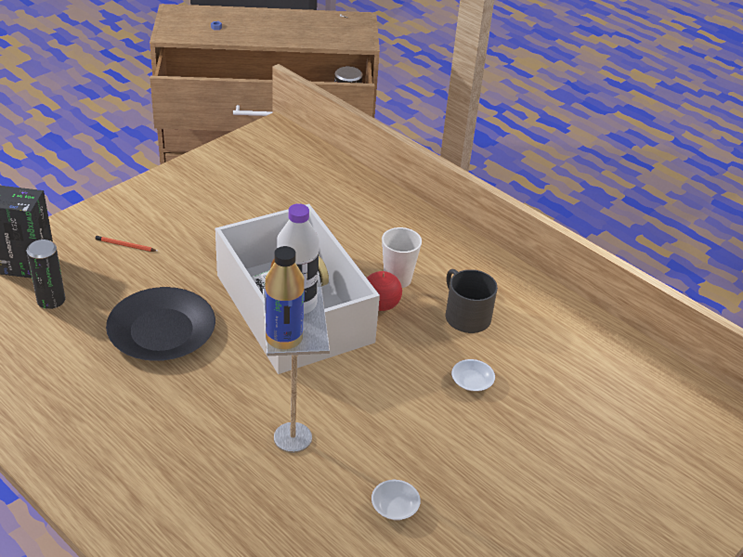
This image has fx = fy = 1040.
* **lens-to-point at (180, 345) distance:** 1.91 m.
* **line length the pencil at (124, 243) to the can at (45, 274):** 0.24 m.
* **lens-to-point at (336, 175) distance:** 2.36 m.
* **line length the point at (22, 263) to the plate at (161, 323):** 0.31 m.
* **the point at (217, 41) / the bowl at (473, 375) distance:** 1.31 m.
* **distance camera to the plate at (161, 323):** 1.96 m.
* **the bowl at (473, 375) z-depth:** 1.90 m.
